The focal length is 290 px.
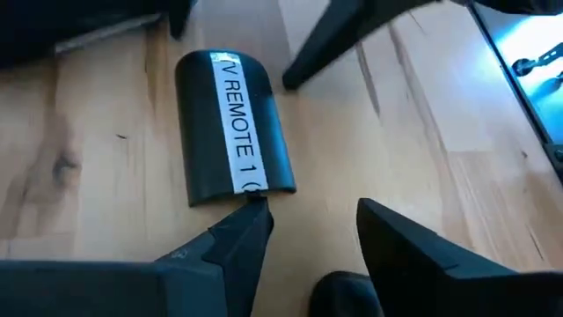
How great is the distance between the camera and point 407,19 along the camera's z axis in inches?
7.28

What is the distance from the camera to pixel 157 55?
0.394 ft

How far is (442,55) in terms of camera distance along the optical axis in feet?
0.595

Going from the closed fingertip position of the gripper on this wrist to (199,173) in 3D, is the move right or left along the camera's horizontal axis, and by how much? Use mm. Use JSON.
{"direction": "left", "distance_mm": 40}

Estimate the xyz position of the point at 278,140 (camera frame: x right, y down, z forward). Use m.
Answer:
(-0.002, -0.008, 0.115)

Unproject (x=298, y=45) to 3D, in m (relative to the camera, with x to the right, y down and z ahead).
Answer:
(0.008, -0.059, 0.147)

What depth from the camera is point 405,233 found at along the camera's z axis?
0.237 feet

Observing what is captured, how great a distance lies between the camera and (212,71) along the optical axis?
0.113 metres

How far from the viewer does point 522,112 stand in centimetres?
18.6

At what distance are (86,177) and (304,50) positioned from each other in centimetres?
9.9

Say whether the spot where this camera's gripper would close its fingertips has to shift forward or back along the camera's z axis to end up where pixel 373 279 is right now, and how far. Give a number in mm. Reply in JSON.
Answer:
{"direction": "back", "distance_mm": 25}

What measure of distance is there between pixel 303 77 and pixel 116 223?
9.5 centimetres

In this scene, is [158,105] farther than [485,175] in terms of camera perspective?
No

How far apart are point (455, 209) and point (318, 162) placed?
2.92 inches

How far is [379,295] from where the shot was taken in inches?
3.30

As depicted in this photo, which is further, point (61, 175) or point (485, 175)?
point (485, 175)

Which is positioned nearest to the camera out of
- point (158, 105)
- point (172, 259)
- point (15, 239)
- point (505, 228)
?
point (172, 259)

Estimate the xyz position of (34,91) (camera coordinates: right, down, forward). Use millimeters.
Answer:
(-89, -25, 101)

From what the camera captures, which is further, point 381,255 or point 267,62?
point 267,62

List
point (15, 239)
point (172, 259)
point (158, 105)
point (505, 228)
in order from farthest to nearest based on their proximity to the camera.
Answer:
point (505, 228), point (158, 105), point (15, 239), point (172, 259)

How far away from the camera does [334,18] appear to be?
0.385 ft

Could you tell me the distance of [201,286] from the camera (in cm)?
4.6

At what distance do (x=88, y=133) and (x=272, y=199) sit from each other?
0.071 metres

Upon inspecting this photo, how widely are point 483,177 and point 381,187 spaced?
67mm

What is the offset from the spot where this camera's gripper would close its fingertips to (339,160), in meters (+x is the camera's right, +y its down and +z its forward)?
(0.015, -0.019, 0.019)

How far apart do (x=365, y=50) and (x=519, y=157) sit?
11.3 centimetres

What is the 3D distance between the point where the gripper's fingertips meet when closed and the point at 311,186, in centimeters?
1.3
